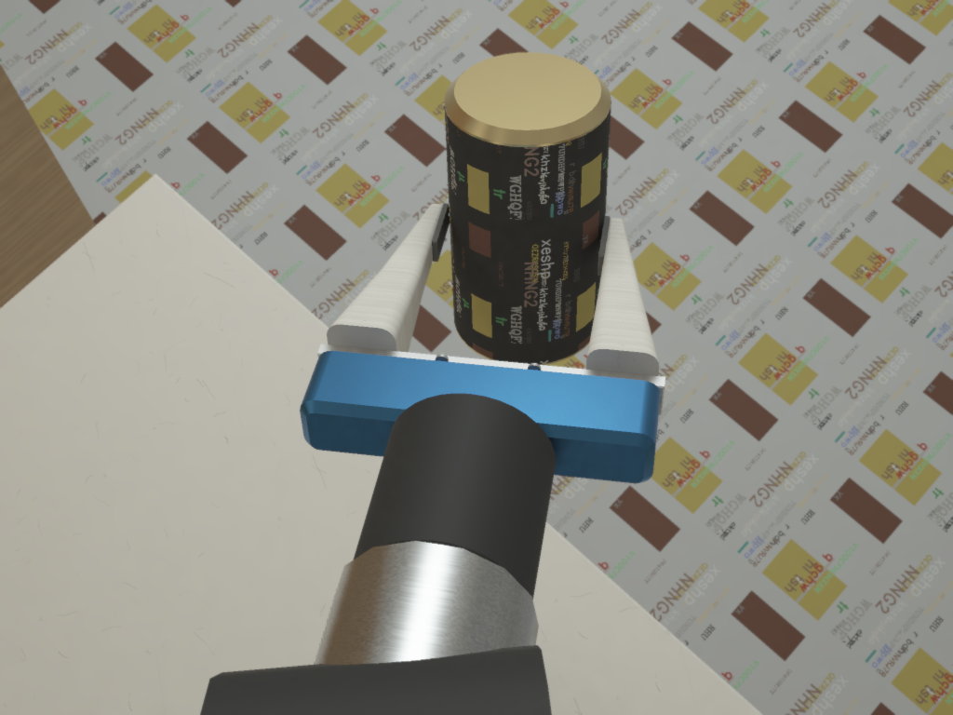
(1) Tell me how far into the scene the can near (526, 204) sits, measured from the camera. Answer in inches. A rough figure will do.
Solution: 21 in.
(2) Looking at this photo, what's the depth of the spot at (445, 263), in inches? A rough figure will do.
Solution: 66 in.
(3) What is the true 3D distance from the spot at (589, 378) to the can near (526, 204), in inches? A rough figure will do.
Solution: 3 in.
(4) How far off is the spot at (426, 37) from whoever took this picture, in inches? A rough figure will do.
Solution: 70 in.
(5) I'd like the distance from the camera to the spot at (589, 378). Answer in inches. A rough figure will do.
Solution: 19 in.
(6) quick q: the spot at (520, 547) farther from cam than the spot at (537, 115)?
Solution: Nope.
